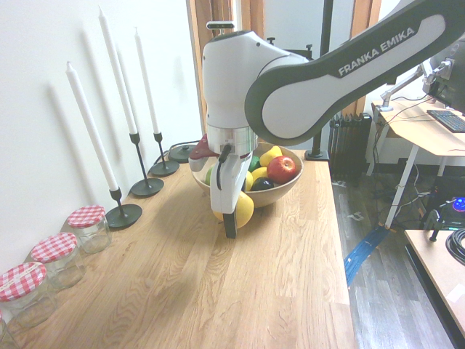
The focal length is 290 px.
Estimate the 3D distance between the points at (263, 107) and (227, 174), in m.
0.13
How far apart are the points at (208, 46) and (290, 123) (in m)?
0.17
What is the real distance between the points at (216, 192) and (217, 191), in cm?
0.3
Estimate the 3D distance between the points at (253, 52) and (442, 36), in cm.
21.6
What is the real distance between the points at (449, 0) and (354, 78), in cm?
10.8
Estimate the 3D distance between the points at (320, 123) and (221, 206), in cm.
19.5
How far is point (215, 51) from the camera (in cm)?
39.6
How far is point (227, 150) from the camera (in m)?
0.45
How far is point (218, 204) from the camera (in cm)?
44.8
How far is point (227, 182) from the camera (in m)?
0.43
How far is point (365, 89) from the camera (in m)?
0.32
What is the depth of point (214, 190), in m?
0.44
